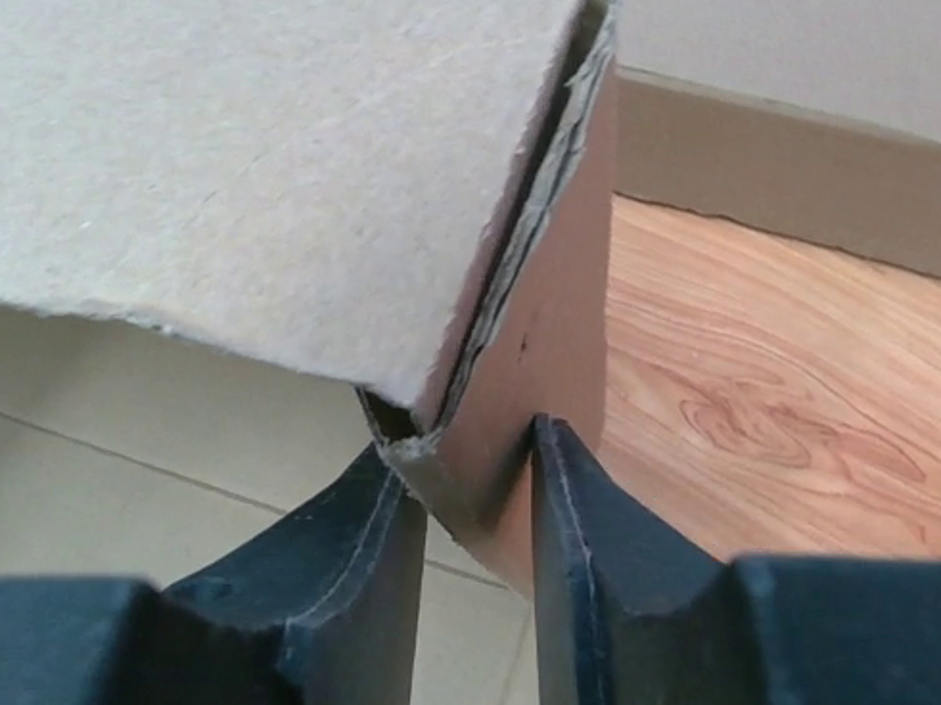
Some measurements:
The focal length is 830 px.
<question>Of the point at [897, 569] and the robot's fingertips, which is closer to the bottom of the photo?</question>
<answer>the point at [897, 569]</answer>
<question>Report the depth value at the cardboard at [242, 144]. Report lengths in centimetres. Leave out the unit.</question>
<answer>9.9</answer>
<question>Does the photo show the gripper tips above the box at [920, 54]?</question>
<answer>no</answer>
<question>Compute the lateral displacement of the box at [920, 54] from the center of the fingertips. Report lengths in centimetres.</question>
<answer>14.7 right</answer>
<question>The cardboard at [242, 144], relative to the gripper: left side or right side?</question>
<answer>left</answer>
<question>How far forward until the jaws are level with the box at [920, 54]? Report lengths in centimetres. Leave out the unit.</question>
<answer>15.5</answer>
